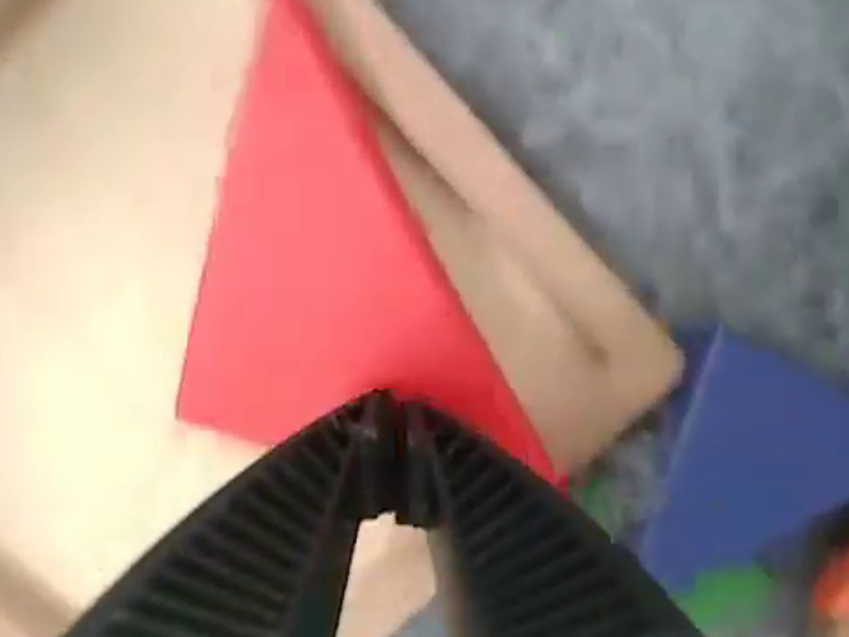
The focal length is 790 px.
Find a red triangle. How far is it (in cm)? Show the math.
Location: (327, 272)
Edge pixels: (186, 356), (424, 233)
Span in the image = √((424 - 186)² + (356 - 233)²) = 268 px
True span ≈ 4.3 cm
Distance = focal length × true span / span in the image = 790 × 4.3 / 268 = 12.7 cm
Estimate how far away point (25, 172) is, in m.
0.127
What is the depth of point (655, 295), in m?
0.134
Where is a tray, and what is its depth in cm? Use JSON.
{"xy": [479, 246], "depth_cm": 13.0}
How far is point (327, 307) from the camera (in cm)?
12.6
